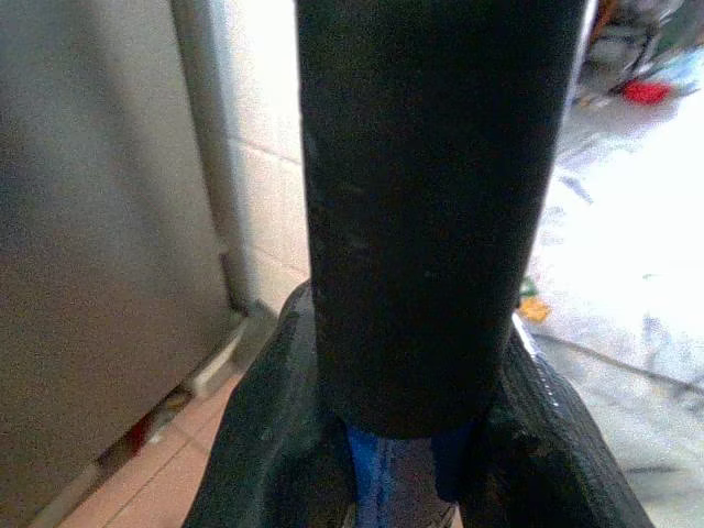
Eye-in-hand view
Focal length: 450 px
Relative to the camera, the spot at (424,488) sits at a depth of 66 mm.
The z-distance from the camera to the spot at (208,232) is 750 mm.
The spot at (700,336) has a depth from the camera of 1088 mm.
In this image, the depth of the spot at (465,461) is roughly 67 mm.
